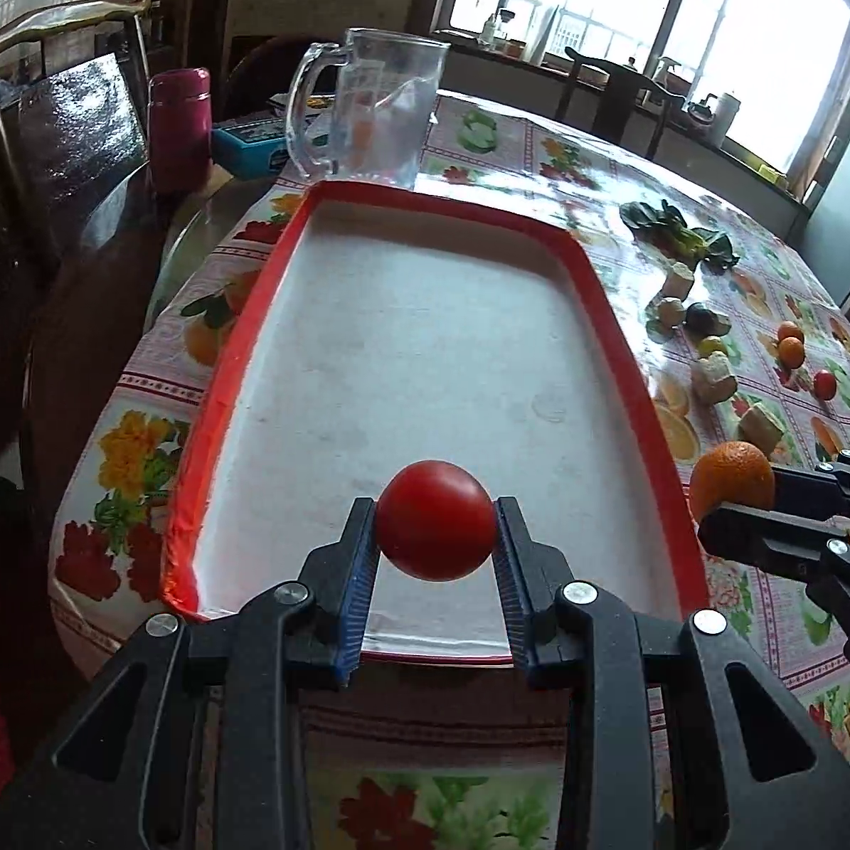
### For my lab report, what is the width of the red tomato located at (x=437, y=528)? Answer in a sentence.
I'd say 3.1 centimeters.

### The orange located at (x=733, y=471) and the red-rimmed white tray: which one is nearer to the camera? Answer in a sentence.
The orange is closer to the camera.

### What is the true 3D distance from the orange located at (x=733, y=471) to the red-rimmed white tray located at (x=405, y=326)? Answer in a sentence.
It's about 18.5 centimeters.

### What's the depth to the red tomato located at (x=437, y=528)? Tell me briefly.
Roughly 10.2 centimeters.

